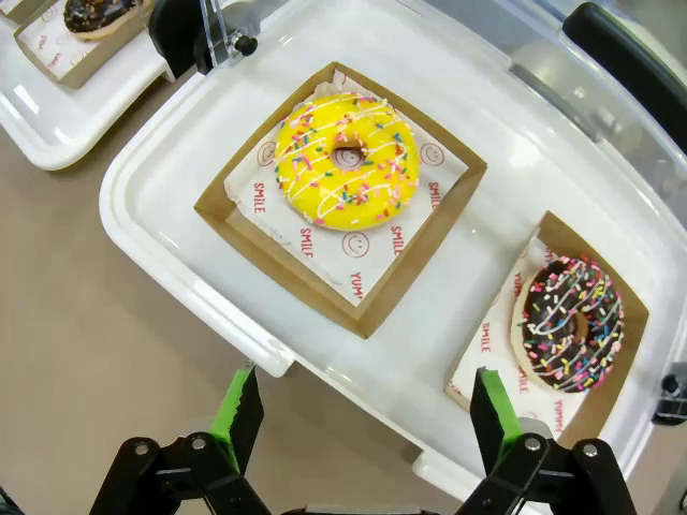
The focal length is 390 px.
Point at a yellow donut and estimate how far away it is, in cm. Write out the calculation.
Position in the image: (335, 197)
Opposite edges: (276, 162), (419, 162)
Size in pixels = 419 - 276 = 143 px
Actual size ≈ 9.1 cm
Depth = focal length * actual size / size in pixels = 390 * 9.1 / 143 = 24.8 cm
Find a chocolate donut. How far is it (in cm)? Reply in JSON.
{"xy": [566, 335], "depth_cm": 22.1}
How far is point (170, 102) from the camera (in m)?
0.237
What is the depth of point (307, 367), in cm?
22.4
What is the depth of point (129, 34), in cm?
25.7
